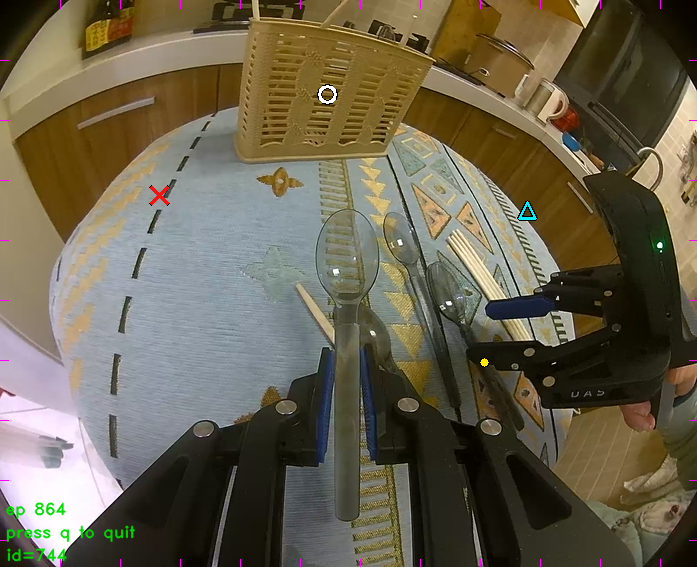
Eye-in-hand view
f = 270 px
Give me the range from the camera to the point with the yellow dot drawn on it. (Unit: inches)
6.8 in

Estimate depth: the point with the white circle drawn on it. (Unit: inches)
7.8 in

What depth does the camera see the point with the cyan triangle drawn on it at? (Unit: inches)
34.1 in

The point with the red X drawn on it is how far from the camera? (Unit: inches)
7.3 in

